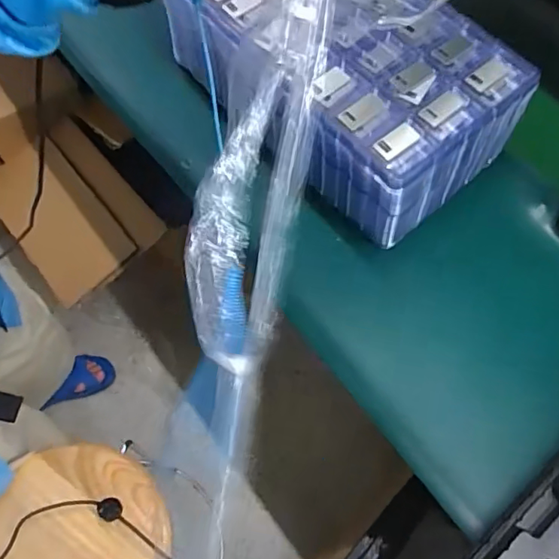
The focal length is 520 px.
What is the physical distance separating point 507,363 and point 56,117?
1107 mm

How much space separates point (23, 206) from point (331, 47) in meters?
0.97

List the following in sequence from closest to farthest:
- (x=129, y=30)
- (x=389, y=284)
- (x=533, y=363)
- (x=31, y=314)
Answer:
1. (x=533, y=363)
2. (x=389, y=284)
3. (x=129, y=30)
4. (x=31, y=314)

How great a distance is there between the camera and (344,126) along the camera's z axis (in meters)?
0.50

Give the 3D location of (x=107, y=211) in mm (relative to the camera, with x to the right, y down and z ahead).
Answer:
(-376, -149, 1171)

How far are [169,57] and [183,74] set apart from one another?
28 mm

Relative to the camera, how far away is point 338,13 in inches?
22.50

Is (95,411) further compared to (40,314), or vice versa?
(95,411)

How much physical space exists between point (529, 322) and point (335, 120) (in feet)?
1.02

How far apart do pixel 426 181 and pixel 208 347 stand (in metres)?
0.31

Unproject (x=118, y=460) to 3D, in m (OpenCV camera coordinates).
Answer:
(-0.231, 0.261, 0.755)

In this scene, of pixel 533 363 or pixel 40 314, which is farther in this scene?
pixel 40 314

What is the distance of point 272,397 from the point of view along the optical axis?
4.585 feet

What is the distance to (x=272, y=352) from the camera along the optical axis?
143.6cm

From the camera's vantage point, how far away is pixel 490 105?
513mm

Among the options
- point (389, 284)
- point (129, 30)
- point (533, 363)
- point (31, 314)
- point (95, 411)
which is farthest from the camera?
point (95, 411)

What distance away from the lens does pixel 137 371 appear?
130.2 centimetres

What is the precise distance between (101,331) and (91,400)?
17.1 centimetres

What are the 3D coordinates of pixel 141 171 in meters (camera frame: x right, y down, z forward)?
(-0.290, -0.225, 1.123)

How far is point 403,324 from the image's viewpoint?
1.942 ft

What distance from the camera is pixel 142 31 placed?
700 millimetres

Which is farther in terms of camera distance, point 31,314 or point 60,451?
point 31,314

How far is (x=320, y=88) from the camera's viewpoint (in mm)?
521
